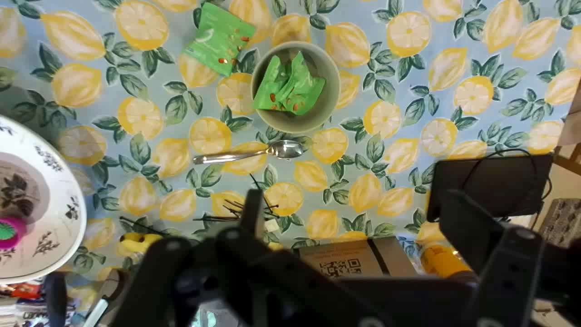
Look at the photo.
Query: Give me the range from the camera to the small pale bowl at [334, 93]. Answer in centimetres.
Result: 55 centimetres
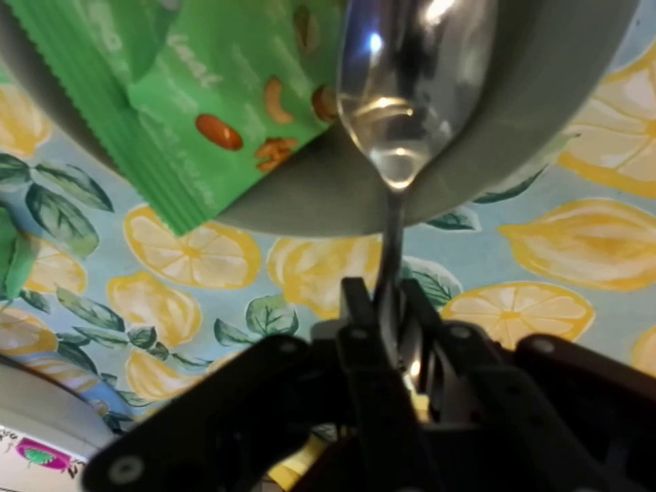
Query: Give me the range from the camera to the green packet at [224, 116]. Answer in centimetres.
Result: 14 centimetres
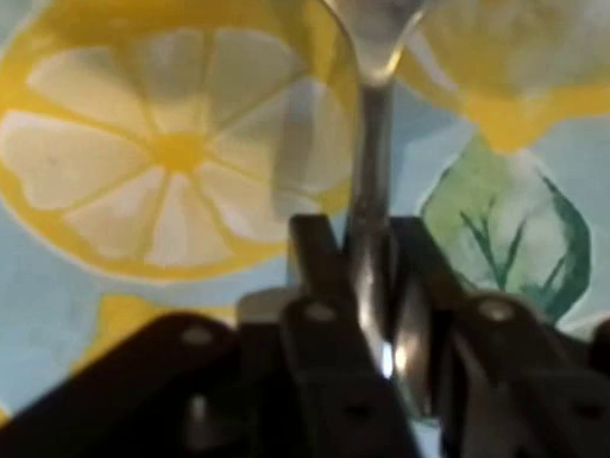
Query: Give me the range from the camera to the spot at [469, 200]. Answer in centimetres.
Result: 19 centimetres
